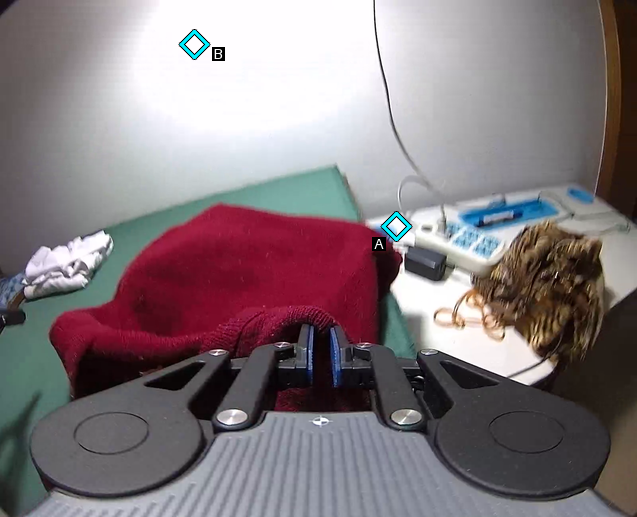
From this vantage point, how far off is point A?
61.6 cm

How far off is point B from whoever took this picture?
45.2 cm

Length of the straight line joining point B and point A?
58.8 cm

